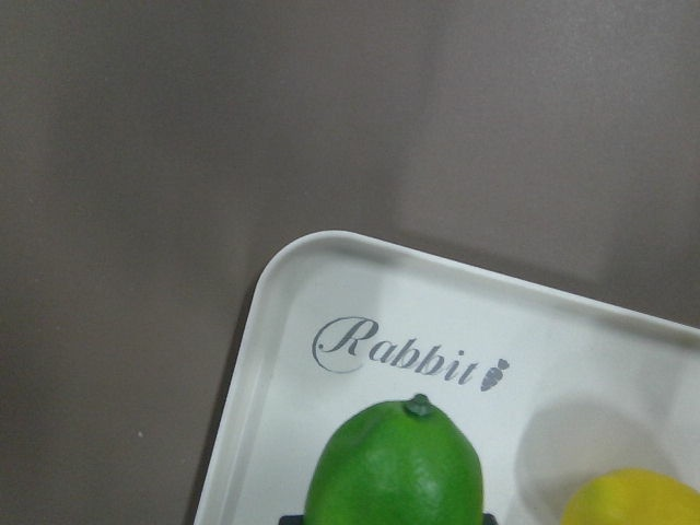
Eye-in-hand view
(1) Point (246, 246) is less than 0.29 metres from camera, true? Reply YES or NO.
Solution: YES
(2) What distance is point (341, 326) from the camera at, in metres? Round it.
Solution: I'd estimate 0.23 metres.
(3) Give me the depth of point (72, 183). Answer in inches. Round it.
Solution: Depth: 9 inches.
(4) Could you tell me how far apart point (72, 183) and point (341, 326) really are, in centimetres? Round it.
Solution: It comes to 14 centimetres.
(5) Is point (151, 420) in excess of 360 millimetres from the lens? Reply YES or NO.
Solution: NO
